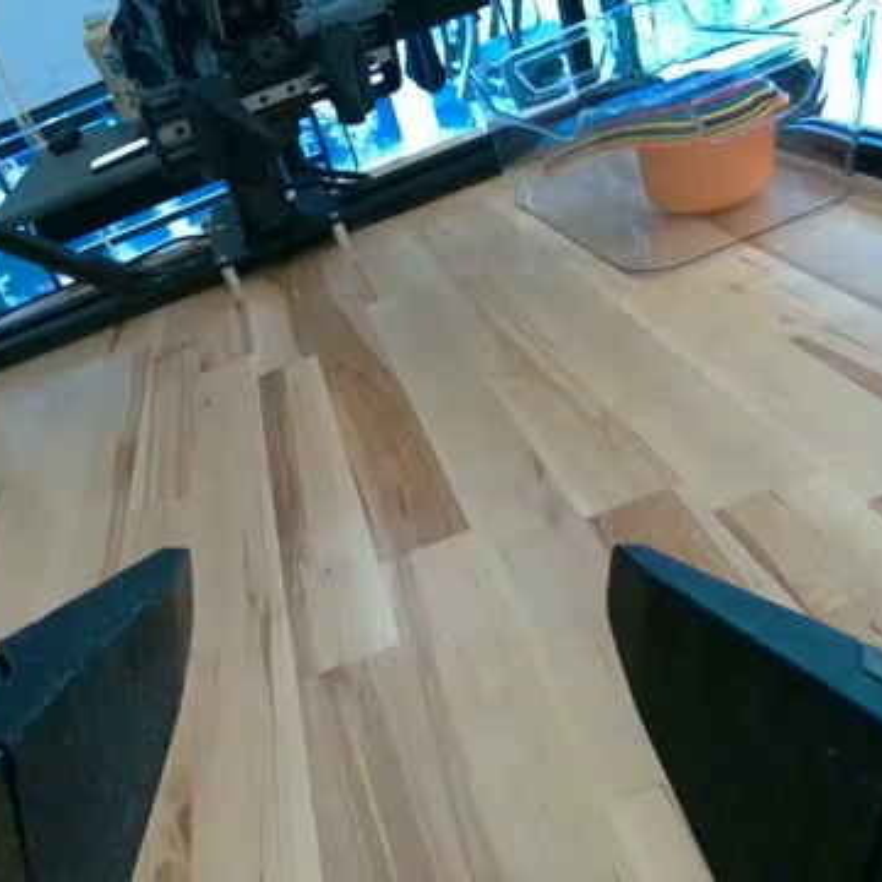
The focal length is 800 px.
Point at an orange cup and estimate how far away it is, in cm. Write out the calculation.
Position in the image: (706, 172)
Edge pixels: (642, 185), (774, 160)
Apparent span = √((774 - 642)² + (185 - 160)²) = 134 px
Physical span ≈ 7.8 cm
Distance from the camera = focal length × physical span / apparent span = 800 × 7.8 / 134 = 46.6 cm
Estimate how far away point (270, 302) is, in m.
0.662
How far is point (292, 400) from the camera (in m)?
0.507
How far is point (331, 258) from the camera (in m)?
0.694
